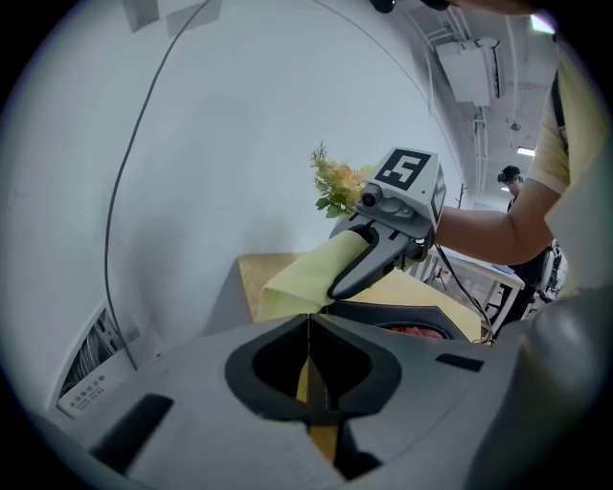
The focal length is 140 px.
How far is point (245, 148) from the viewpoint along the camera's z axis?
14.34 inches

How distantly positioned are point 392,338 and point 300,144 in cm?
54.4

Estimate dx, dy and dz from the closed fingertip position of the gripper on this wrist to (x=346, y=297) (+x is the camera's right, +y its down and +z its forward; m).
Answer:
(0.035, 0.004, 0.038)

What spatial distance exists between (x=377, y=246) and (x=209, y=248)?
0.452m

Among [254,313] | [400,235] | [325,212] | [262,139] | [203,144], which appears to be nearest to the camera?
[400,235]

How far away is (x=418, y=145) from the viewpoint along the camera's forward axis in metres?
0.781

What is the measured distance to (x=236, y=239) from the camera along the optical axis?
431mm

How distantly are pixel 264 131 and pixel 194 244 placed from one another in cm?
40.6

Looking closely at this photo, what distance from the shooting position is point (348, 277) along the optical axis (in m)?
0.146

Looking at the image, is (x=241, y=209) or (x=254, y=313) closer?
(x=254, y=313)

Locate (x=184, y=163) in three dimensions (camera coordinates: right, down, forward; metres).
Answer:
(-0.334, -0.223, 0.294)

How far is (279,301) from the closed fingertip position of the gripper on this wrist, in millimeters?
57

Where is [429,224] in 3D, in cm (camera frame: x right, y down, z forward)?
(13.1, -2.1, 12.6)

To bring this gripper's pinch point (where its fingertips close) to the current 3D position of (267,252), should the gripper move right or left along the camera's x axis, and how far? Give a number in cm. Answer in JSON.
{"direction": "left", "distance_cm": 14.3}

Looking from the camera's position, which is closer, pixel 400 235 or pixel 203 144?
pixel 400 235

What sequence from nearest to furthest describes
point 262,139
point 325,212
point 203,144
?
point 203,144, point 262,139, point 325,212

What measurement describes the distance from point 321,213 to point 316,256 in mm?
420

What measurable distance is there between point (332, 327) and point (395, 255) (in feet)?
0.325

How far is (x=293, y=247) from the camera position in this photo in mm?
537

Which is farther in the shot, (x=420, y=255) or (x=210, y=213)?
(x=210, y=213)

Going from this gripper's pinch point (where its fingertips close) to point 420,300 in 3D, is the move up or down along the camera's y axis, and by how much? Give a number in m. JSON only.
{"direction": "down", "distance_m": 0.119}

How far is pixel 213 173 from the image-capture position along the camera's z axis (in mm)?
345

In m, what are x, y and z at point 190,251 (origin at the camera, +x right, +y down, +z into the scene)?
(-0.353, 0.020, 0.370)

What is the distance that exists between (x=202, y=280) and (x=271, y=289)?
0.408 meters

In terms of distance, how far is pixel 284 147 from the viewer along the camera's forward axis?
0.416 m

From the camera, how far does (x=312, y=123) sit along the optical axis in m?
0.428

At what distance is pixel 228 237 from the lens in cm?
41.8
